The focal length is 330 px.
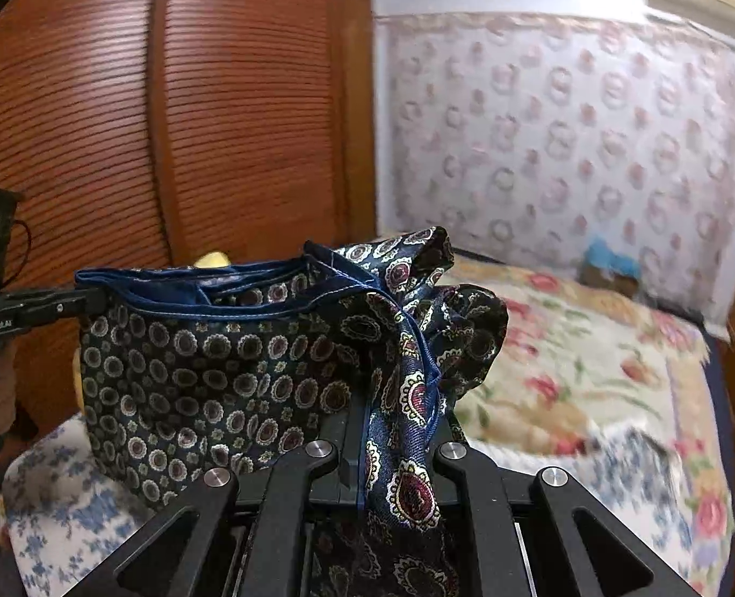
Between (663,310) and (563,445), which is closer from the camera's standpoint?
(563,445)

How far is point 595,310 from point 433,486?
1.17 metres

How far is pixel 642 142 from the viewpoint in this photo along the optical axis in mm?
1120

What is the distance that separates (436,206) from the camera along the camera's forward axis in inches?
81.85

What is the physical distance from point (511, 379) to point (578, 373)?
20.2cm

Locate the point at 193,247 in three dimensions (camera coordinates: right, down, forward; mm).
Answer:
(-517, -150, 877)

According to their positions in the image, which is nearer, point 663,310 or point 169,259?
point 169,259

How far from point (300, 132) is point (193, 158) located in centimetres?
41.5

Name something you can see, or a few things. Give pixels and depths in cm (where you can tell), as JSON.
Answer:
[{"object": "louvred wardrobe", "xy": [122, 120]}, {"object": "blue-flowered white cloth", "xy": [69, 502]}, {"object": "floral bedspread", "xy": [568, 350], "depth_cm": 80.1}]

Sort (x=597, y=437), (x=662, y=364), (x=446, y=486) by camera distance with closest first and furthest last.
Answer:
1. (x=446, y=486)
2. (x=597, y=437)
3. (x=662, y=364)

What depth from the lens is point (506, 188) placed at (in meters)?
1.74

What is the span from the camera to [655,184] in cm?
115.5

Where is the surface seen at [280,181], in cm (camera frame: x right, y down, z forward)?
(-30.2, -39.9, 106.3)

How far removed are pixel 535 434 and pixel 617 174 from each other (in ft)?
5.05

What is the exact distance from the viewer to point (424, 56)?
1656 millimetres

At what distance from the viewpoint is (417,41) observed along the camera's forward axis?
5.342 ft

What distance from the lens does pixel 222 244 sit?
957 mm

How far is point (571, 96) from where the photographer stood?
126.8 centimetres
